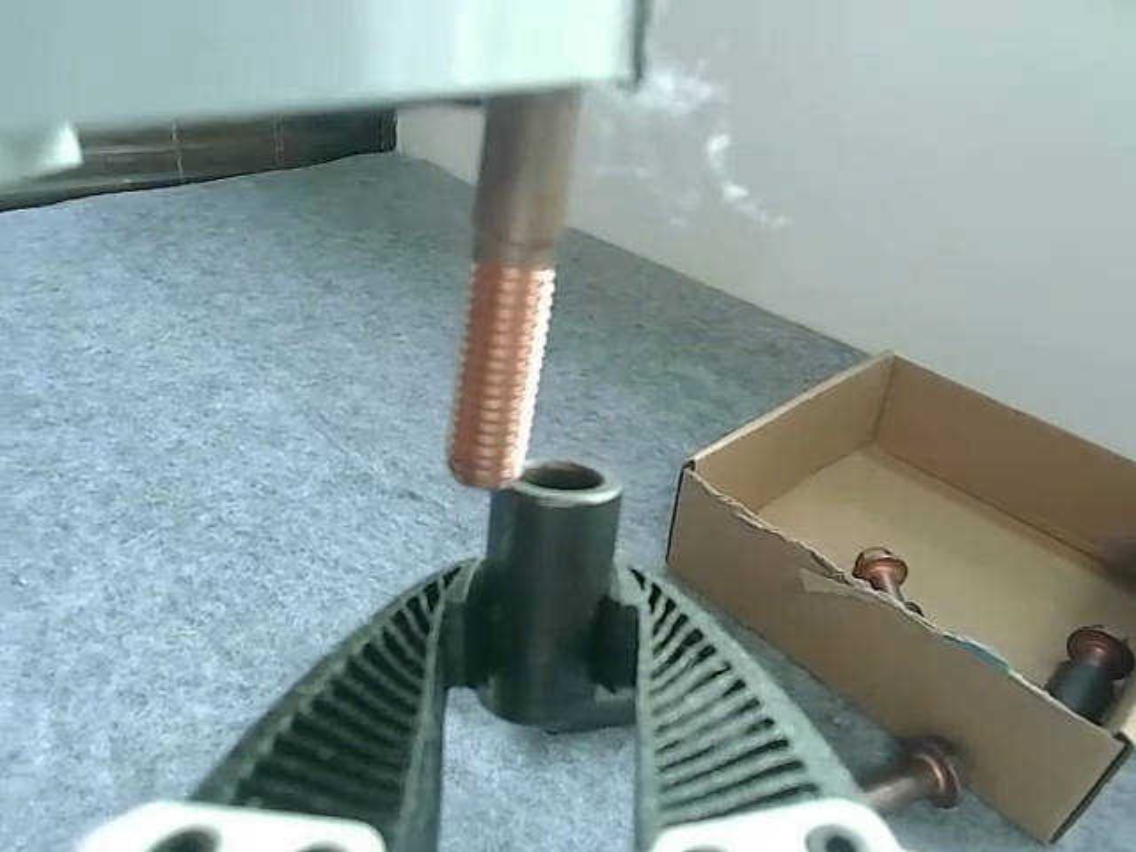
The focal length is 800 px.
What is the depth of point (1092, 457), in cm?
32.8
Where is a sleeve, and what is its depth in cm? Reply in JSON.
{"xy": [552, 588], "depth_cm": 10.8}
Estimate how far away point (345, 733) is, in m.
0.09
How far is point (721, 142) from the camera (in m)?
0.52
